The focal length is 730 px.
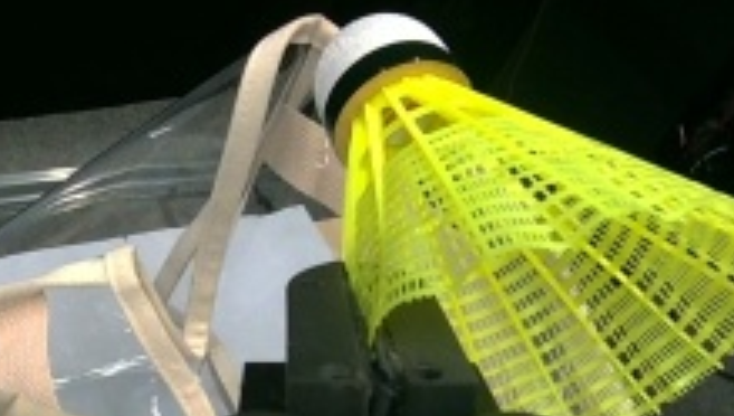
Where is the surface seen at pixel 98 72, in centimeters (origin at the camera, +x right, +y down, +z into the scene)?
(-43.7, -22.1, 117.2)

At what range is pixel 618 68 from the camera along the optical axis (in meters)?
1.445

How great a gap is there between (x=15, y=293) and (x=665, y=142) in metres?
1.569

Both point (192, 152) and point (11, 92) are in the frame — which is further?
point (11, 92)

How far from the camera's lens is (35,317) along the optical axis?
0.246 meters

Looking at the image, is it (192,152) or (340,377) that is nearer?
(340,377)

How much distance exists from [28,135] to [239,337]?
3.762 feet

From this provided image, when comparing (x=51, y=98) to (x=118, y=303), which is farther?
(x=51, y=98)

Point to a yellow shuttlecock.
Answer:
[517, 246]

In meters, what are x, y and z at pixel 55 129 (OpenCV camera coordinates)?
(-0.606, -0.154, 1.379)

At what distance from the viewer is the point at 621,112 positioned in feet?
5.018

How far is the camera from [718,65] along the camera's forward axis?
4.958ft

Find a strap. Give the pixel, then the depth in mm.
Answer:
[236, 196], 267 mm

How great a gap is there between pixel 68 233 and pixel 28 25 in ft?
3.071

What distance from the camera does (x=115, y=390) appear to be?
1.131ft

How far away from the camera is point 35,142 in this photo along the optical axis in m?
1.351

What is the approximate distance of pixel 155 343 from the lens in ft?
0.829

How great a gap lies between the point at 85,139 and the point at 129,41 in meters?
0.295

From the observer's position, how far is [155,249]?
0.277 metres
